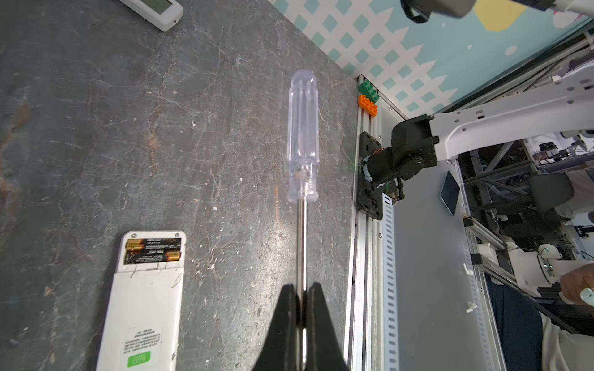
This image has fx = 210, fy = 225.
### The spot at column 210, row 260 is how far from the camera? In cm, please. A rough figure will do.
24 centimeters

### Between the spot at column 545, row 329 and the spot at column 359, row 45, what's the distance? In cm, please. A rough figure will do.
108 centimeters

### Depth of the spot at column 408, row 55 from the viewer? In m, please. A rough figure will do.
0.56 meters

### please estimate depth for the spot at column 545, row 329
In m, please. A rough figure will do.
0.71 meters

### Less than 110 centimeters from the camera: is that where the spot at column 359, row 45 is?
yes

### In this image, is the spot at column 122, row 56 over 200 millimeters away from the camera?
yes

